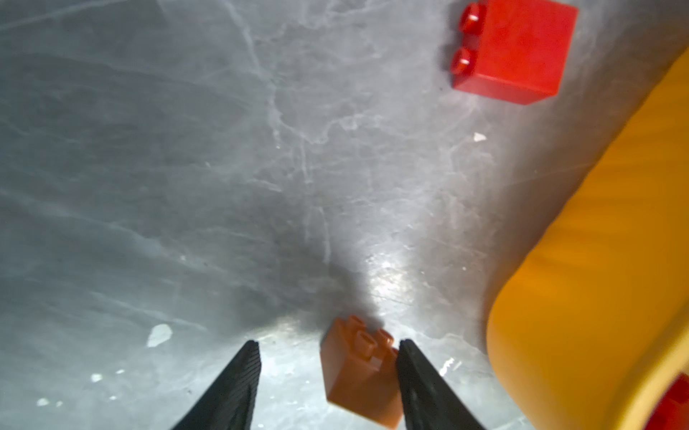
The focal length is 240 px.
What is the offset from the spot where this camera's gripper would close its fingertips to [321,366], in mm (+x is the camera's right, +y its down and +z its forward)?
(-4, 14, 17)

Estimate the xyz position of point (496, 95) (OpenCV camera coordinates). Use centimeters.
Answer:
(7.4, -5.1, 10.8)

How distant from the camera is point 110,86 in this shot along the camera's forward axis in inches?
3.89

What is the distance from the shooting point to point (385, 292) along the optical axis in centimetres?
12.0

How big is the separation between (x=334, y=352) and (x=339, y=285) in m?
0.03

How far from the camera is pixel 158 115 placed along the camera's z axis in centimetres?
10.2

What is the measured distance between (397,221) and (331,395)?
0.242ft

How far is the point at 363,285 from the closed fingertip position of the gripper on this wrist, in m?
0.04

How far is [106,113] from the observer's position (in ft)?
0.33

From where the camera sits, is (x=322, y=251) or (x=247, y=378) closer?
(x=247, y=378)

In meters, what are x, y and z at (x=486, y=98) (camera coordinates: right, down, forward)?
(0.072, -0.051, 0.112)

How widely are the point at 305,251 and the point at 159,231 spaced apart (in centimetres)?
6.6

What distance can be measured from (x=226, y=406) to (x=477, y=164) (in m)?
0.13

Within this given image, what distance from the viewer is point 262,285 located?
0.12 m

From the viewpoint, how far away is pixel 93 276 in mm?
108

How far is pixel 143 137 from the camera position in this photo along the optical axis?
0.335 ft

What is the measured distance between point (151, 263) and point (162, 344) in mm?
37

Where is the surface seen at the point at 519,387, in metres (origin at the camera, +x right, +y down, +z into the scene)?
(0.078, 0.066, 0.100)

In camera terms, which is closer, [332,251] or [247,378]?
[247,378]

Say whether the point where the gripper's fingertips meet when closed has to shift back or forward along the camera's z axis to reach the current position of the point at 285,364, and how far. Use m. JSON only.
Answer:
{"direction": "forward", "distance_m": 0.027}

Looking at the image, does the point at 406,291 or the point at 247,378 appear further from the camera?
the point at 406,291

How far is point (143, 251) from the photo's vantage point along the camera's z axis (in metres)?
0.11

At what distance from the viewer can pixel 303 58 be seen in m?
0.10

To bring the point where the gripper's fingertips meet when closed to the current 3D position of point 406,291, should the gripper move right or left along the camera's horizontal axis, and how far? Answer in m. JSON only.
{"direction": "right", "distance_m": 0.038}

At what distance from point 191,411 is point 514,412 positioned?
0.552ft
